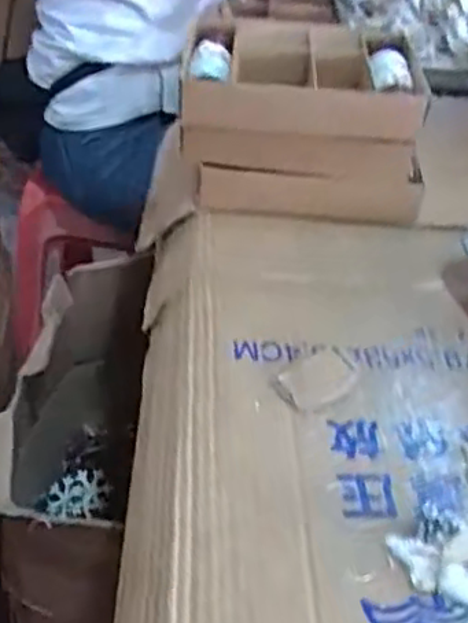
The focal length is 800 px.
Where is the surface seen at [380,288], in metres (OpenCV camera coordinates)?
(0.123, -0.019, 0.672)

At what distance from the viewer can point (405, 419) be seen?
0.55 metres

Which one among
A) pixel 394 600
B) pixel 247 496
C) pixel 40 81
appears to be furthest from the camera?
pixel 40 81

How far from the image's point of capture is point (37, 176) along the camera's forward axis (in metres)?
1.23

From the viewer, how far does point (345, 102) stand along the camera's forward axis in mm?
663

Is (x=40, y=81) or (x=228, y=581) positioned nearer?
(x=228, y=581)

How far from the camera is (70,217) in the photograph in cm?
125.4

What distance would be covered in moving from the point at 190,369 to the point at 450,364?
19.6cm

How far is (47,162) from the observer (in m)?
1.21

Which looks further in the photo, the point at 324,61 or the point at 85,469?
the point at 85,469

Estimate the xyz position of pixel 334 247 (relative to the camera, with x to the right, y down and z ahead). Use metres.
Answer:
(0.089, -0.057, 0.712)

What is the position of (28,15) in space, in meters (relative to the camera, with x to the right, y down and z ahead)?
(-0.314, -0.450, 1.219)

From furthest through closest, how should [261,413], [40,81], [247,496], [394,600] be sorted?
[40,81], [261,413], [247,496], [394,600]

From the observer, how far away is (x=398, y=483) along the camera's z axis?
0.51 meters

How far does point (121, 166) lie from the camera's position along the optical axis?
116.9 cm

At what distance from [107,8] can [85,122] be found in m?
0.16

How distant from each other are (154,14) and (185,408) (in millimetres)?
721

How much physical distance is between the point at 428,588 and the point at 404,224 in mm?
374

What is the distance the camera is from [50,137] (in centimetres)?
117.0

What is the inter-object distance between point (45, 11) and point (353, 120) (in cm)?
63.9

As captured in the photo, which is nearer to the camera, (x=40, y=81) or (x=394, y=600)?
(x=394, y=600)

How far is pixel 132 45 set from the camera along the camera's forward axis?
107.5 cm

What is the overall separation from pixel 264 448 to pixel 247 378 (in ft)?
0.23
